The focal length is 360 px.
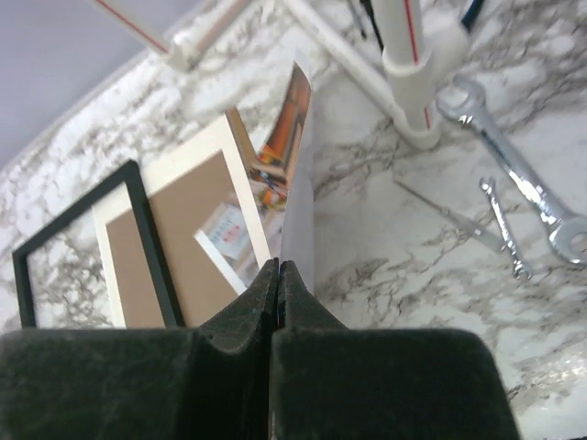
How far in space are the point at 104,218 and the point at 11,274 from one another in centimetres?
27.2

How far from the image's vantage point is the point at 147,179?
0.580m

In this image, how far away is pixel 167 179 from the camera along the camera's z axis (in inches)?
22.08

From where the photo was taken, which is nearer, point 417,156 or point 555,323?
point 555,323

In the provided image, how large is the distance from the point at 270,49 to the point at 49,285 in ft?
1.847

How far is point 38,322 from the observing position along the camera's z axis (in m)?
0.643

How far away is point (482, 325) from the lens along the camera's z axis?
35.4 centimetres

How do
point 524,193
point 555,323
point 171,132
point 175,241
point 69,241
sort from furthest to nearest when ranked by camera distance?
1. point 69,241
2. point 171,132
3. point 175,241
4. point 524,193
5. point 555,323

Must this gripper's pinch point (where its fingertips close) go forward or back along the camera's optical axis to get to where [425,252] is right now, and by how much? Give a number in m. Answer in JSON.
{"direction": "forward", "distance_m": 0.239}

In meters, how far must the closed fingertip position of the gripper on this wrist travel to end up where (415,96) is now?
0.201

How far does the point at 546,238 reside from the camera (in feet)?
1.126

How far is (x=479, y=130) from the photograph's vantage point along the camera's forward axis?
15.01 inches

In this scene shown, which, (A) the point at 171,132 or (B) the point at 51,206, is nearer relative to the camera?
(A) the point at 171,132

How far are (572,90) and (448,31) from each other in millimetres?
199

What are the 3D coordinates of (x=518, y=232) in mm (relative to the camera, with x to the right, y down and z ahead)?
(221, 10, 354)

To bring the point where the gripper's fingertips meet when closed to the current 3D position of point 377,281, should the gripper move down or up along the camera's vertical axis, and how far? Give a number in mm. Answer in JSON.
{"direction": "down", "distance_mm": 47}

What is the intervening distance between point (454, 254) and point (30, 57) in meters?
0.715

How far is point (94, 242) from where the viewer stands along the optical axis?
0.612 metres

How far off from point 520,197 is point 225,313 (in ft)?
1.193

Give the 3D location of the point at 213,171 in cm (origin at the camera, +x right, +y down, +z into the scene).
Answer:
(-12.1, -7.4, 52.6)

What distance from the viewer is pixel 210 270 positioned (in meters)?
0.500

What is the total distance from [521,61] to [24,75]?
75.3cm

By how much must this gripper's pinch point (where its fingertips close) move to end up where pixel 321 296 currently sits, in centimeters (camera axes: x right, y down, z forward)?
(3.6, 6.9, 28.0)

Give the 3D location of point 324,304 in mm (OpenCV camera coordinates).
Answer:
(33, 97, 426)

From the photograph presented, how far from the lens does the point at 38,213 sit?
2.279 ft

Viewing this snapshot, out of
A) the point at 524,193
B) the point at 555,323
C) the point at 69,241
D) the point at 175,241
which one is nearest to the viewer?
the point at 555,323

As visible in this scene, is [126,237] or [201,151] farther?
[126,237]
